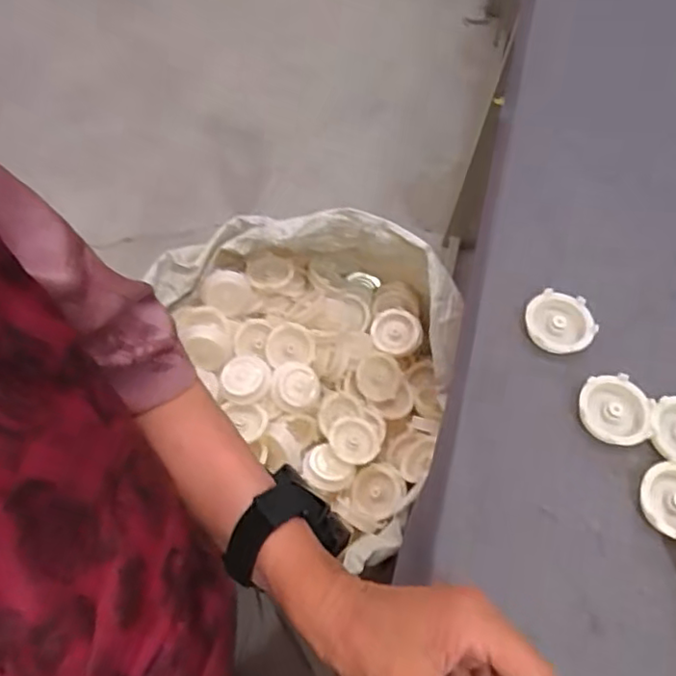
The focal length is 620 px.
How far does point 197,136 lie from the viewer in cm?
168.5

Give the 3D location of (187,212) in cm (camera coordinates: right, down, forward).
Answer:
(-41.3, -34.4, 169.2)

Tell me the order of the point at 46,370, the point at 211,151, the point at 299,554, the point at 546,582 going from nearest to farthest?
the point at 46,370
the point at 299,554
the point at 546,582
the point at 211,151

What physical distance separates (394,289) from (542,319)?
28.0 cm

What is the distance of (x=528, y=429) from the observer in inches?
19.45

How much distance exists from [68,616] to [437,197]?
149.5 centimetres

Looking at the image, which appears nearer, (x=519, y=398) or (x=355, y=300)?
(x=519, y=398)

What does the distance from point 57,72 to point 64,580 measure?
6.817 feet

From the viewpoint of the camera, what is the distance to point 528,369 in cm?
52.2

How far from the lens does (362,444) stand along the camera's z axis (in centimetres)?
70.1

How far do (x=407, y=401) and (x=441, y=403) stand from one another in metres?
0.041

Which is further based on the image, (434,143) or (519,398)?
(434,143)

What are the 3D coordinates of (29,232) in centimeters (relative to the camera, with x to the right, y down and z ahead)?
(-15.3, -5.2, 30.7)

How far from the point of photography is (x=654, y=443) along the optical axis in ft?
1.582

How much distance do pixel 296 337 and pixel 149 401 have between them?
337 millimetres

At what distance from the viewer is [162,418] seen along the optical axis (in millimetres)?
391

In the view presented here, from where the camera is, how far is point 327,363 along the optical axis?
2.451 feet

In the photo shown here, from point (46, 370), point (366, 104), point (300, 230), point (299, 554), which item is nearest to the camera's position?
point (46, 370)

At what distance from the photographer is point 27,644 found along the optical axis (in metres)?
0.233

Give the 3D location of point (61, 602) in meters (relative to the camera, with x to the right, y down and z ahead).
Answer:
(-0.111, 0.106, 0.247)

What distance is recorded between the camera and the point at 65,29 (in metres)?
1.976

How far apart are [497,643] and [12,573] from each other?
228 millimetres

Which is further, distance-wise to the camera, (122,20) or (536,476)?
(122,20)
